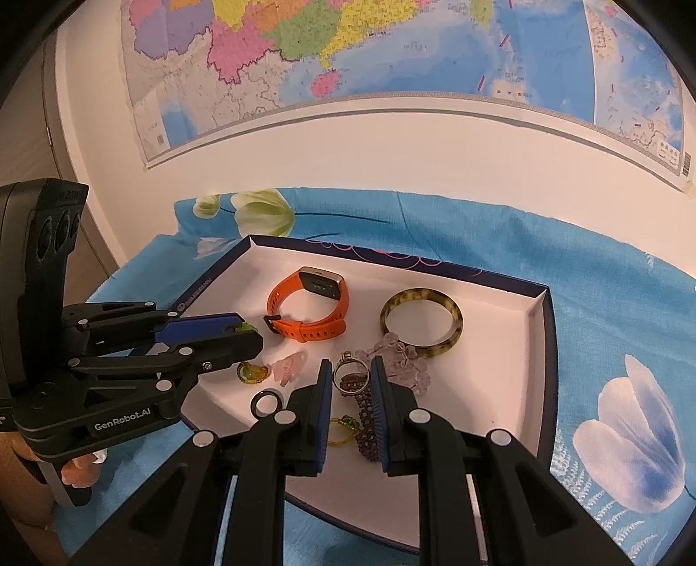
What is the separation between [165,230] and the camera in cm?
57.6

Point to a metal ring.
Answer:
[346, 375]

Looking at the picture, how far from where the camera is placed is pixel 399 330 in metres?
0.194

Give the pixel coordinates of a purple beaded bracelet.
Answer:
(368,418)

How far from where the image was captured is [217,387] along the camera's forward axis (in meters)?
0.179

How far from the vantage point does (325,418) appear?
0.275ft

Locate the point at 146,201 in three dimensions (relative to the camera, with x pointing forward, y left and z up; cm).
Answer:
(53.6, 55.5, 27.2)

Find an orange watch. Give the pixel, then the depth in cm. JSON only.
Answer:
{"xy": [311, 311], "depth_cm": 22.1}

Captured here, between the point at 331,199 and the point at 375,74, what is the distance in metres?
0.158

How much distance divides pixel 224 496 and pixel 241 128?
1.312ft

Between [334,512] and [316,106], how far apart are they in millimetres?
360

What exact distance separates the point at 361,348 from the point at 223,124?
14.59 inches

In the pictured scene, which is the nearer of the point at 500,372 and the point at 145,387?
the point at 145,387

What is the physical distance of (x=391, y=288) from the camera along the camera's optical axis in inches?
8.75

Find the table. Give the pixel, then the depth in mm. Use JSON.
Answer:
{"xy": [500, 243], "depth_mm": 238}

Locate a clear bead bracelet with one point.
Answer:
(403, 362)

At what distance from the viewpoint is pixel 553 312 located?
0.145 meters

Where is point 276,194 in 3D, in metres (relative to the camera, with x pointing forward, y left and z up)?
(0.335, 0.100, 0.145)

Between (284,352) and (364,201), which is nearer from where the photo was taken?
(284,352)

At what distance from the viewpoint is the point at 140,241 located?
0.728 meters

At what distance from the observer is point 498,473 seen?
52 mm

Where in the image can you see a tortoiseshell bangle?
[421,320]

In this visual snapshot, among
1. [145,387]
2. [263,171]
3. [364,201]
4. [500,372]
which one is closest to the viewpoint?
[145,387]
